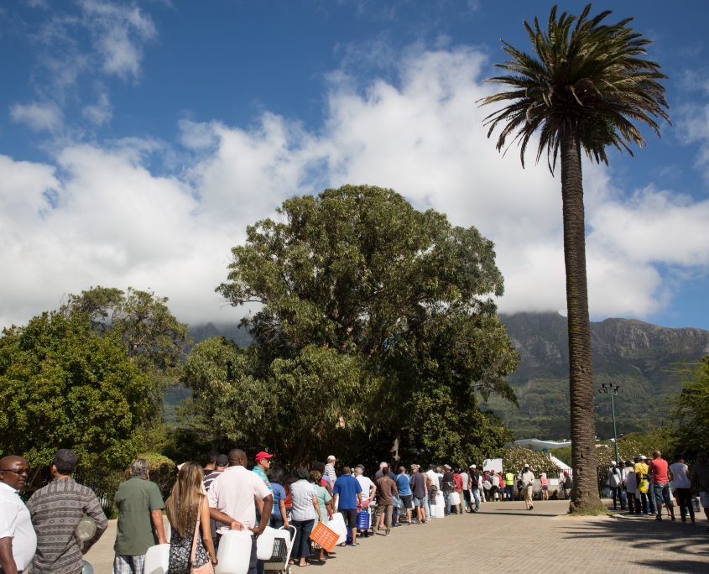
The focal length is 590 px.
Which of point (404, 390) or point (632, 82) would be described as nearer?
point (632, 82)

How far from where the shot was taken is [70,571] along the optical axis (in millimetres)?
4590

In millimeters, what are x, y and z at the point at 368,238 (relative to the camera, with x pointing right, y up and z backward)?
(612, 2070, -25125)

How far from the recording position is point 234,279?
24469 millimetres

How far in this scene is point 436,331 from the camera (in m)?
26.7

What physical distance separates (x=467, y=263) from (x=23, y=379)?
1953 cm

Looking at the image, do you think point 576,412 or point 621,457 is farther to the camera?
point 621,457

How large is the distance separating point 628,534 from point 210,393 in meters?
15.9

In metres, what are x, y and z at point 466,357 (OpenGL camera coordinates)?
(5.39, -3.40, -28.05)

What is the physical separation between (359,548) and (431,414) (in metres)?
16.4

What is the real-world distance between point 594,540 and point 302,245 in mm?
16529

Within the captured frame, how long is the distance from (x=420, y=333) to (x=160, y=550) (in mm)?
22298

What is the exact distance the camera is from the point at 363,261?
24266 millimetres

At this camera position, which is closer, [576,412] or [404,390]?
[576,412]

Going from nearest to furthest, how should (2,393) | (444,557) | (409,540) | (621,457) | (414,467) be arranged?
(444,557), (409,540), (414,467), (2,393), (621,457)

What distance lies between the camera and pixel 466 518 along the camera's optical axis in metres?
18.2

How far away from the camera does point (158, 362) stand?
39438 mm

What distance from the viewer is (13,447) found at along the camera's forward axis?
22922mm

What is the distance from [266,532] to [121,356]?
21.4m

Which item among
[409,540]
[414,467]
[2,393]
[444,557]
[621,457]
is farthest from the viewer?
[621,457]

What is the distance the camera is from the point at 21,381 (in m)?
22.8

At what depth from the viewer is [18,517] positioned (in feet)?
13.7

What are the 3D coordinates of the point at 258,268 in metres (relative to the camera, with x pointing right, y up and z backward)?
(-4.01, 0.76, -24.55)
